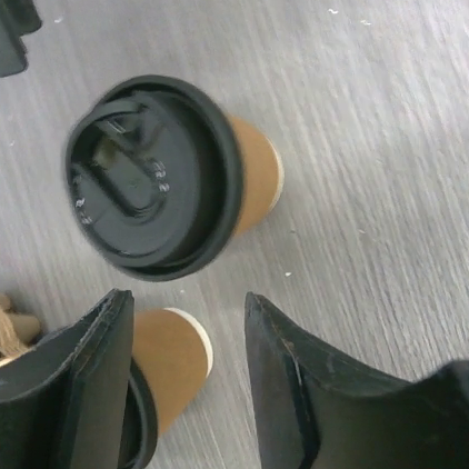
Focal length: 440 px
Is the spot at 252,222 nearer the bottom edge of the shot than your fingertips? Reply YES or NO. NO.
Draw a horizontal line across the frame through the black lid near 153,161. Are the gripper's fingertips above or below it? Below.
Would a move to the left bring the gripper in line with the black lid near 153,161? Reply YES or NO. YES.
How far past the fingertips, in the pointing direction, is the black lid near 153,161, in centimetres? 5.8 cm.
